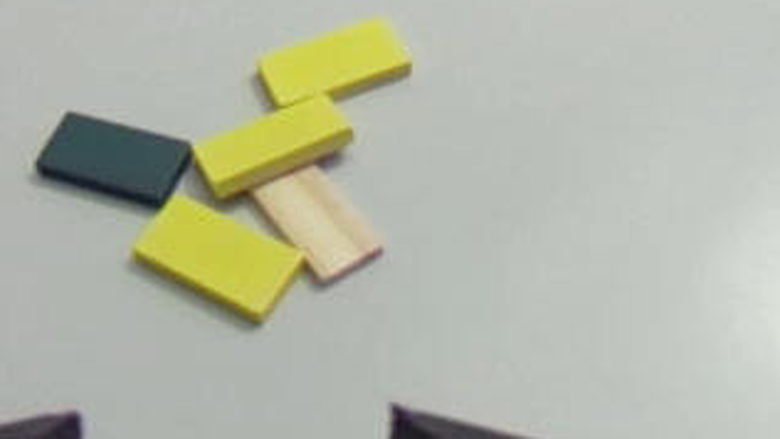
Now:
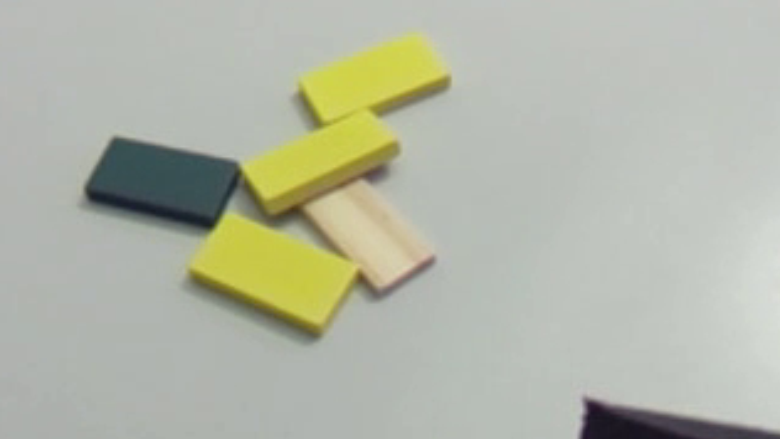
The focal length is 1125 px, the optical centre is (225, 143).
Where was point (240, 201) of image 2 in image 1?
[190, 182]
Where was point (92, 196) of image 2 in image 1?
[42, 171]
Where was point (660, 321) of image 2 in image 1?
[611, 327]
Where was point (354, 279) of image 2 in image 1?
[298, 268]
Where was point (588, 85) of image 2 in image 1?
[554, 78]
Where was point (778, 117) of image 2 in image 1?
[749, 119]
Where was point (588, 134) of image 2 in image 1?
[550, 129]
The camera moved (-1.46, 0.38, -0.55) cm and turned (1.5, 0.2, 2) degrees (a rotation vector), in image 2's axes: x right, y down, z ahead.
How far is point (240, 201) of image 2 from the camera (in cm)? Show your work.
Match in image 1: (190, 182)
Lens distortion: small
With the camera's turn undone = (190, 182) rotated by (-1.5, -0.2, -2) degrees = (188, 213)
Shift in x = 188 − 240 = -52 px
Pixels from centre = 188 − 225 = -37 px
Depth = (focal length × move right − pixels from centre × move ahead) / shift = (1125 × (-1.46) − (-37) × (-0.55)) / (-52) = (-1642.5 − 20.35) / (-52) = -1662.85 / (-52) = 32.0 cm
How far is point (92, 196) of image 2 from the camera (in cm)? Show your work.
Match in image 1: (42, 171)
Lens distortion: small
With the camera's turn undone = (42, 171) rotated by (-1.5, -0.2, -2) degrees = (39, 207)
Shift in x = 39 − 92 = -53 px
Pixels from centre = 39 − 225 = -186 px
Depth = (focal length × move right − pixels from centre × move ahead) / shift = (1125 × (-1.46) − (-186) × (-0.55)) / (-53) = (-1642.5 − 102.3) / (-53) = -1744.8 / (-53) = 32.9 cm
